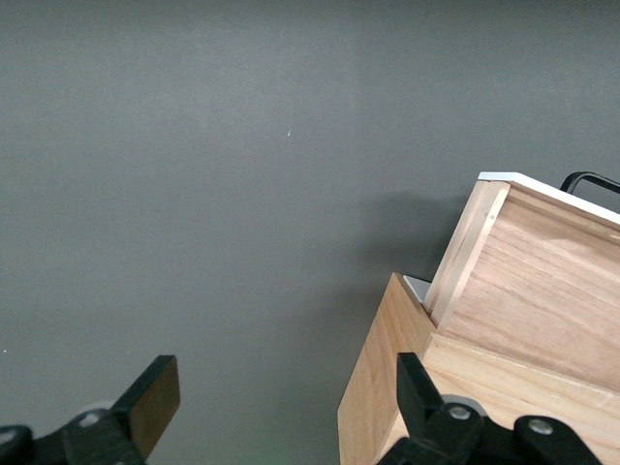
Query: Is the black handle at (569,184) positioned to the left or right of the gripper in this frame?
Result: right
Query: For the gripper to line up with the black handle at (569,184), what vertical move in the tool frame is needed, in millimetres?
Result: 97 mm up
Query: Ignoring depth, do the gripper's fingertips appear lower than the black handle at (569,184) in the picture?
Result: yes
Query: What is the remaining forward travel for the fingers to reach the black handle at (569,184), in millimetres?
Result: 240 mm
